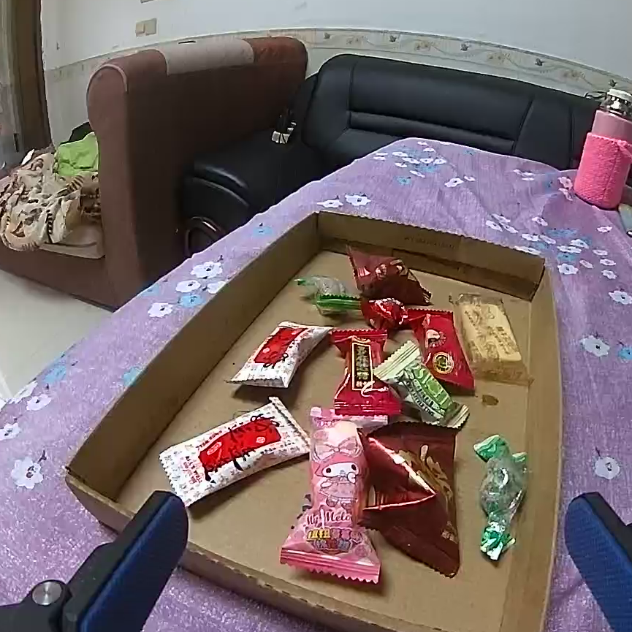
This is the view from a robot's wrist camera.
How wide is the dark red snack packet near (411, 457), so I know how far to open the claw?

~3.8 cm

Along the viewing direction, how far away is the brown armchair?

~104.9 cm

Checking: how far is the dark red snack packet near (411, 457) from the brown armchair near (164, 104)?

~133.4 cm

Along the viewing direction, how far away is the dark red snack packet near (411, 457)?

~19.5 cm

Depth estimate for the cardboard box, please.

~17.0 cm

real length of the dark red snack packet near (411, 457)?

~6.2 cm

